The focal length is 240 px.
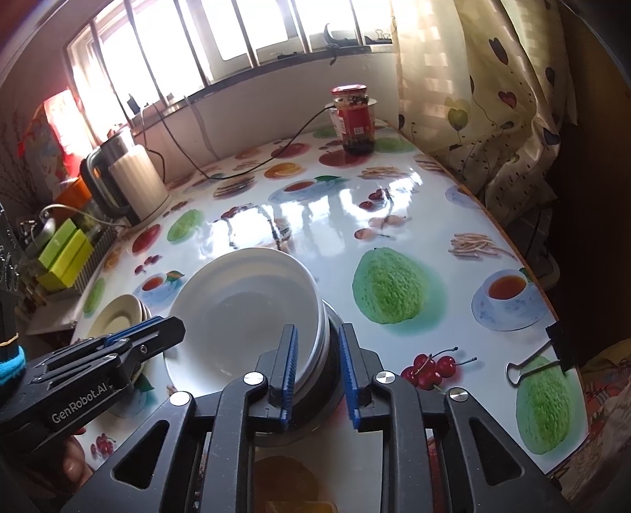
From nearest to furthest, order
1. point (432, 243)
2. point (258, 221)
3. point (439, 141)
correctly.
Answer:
point (432, 243)
point (258, 221)
point (439, 141)

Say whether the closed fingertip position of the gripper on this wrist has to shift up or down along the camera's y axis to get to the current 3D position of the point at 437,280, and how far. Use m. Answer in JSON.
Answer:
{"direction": "up", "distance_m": 0.024}

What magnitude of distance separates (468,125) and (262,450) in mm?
607

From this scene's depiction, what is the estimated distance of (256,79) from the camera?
0.469 metres

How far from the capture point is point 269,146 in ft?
1.893

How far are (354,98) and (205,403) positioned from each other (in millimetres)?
451

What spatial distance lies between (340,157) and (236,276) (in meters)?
0.367

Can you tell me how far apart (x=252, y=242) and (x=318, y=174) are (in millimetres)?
180

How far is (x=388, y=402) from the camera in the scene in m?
0.068

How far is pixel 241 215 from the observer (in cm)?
37.3

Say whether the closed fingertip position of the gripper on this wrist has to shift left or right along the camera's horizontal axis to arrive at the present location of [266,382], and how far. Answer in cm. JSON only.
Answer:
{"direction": "left", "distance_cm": 1.8}

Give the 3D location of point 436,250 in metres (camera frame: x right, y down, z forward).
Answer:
(0.132, -0.019, 0.239)

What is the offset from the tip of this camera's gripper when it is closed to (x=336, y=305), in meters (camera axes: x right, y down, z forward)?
(0.019, -0.001, 0.098)

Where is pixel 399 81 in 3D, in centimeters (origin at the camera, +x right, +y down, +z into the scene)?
(19.8, -43.9, 41.9)

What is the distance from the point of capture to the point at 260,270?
0.536 feet

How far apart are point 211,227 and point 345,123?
30.1cm

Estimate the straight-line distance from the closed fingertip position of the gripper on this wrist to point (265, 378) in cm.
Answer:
5.6

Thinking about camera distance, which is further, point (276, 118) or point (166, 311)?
point (276, 118)

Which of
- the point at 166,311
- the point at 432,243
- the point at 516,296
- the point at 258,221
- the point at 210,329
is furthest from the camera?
the point at 258,221

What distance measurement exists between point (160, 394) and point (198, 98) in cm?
67.3

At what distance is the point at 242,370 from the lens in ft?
0.464

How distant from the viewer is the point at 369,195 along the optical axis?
33.0 centimetres

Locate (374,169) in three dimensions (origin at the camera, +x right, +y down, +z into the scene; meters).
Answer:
(0.101, -0.166, 0.379)

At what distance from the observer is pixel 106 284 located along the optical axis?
363mm

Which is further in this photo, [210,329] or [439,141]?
[439,141]

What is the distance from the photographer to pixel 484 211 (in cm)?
25.8
